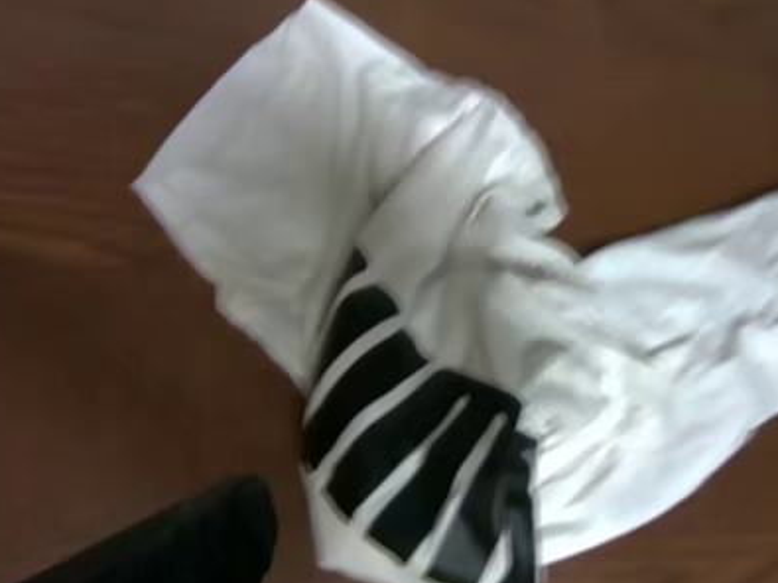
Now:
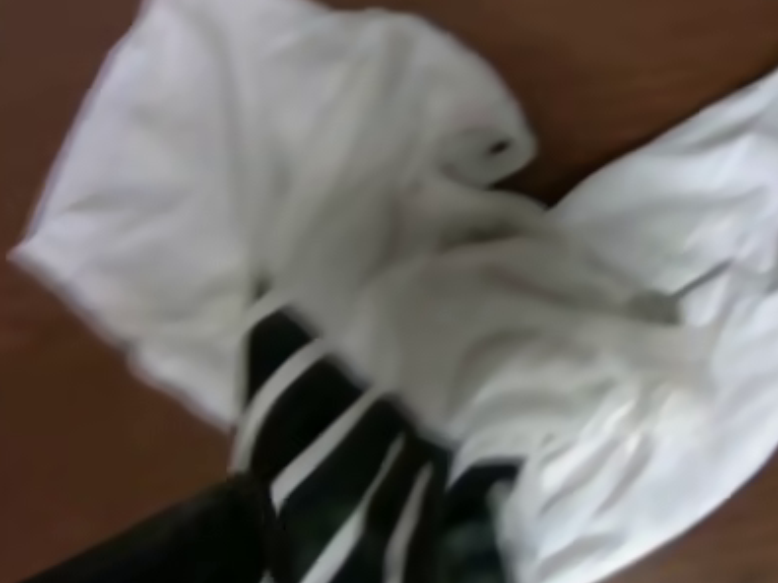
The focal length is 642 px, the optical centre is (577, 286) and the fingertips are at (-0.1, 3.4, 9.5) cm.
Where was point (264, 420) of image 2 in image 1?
[351, 368]
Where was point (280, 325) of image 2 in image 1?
[375, 297]
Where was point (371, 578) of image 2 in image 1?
[430, 499]
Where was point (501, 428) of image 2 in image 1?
[542, 407]
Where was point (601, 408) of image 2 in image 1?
[600, 416]
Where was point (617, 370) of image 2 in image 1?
[616, 390]
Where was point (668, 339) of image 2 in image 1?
[651, 377]
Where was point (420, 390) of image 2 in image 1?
[482, 368]
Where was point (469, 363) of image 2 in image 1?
[528, 355]
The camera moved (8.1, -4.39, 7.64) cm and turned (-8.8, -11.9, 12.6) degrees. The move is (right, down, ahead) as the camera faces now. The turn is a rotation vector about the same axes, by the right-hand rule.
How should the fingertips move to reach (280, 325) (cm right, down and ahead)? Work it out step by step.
In image 1: (375, 297)
Lens distortion: small
Without the rotation = (375, 297) rotated by (8.8, 11.9, -12.6) degrees = (509, 228)
Parallax in x = 509 - 280 = 229 px
Pixels from centre = 509 - 577 = -68 px
Depth = (focal length · move right - pixels from centre · move ahead) / parallax = (642 · 8.1 - (-68) · 7.64) / 229 = (5200.2 - (-519.52)) / 229 = 5719.72 / 229 = 25.0 cm
Right of the camera = (x - centre x) · depth / focal length = (280 - 577) · 25.0 / 642 = -11.6 cm
Down from the camera = (y - centre y) · depth / focal length = (325 - 286) · 25.0 / 642 = 1.5 cm
Offset = (right, down, depth) - fingertips = (-11.6, 1.5, 25.0) - (-0.1, 3.4, 9.5) = (-11.5, -1.9, 15.5) cm
Between the fingers? no
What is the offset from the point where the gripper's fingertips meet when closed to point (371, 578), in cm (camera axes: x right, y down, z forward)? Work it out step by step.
In image 1: (430, 499)
Lens distortion: small
Without the rotation = (430, 499) rotated by (8.8, 11.9, -12.6) degrees = (604, 403)
Parallax in x = 604 - 371 = 233 px
Pixels from centre = 604 - 577 = 27 px
Depth = (focal length · move right - pixels from centre · move ahead) / parallax = (642 · 8.1 - 27 · 7.64) / 233 = (5200.2 - 206.28) / 233 = 4993.92 / 233 = 21.4 cm
Right of the camera = (x - centre x) · depth / focal length = (371 - 577) · 21.4 / 642 = -6.9 cm
Down from the camera = (y - centre y) · depth / focal length = (578 - 286) · 21.4 / 642 = 9.7 cm
Offset = (right, down, depth) - fingertips = (-6.9, 9.7, 21.4) - (-0.1, 3.4, 9.5) = (-6.8, 6.3, 11.9) cm
Between the fingers? no
